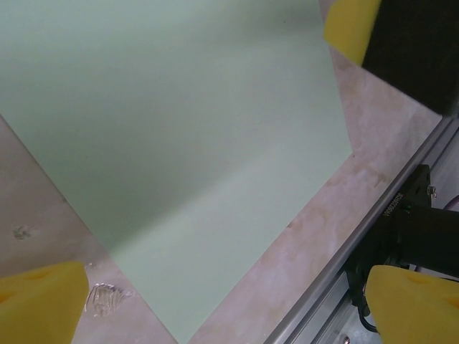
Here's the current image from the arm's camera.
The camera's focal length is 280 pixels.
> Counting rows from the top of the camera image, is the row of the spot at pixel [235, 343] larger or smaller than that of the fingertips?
larger
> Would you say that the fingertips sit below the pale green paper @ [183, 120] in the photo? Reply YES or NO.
YES
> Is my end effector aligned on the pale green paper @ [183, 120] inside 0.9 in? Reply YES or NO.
NO
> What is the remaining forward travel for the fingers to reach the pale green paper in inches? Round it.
about 2 in
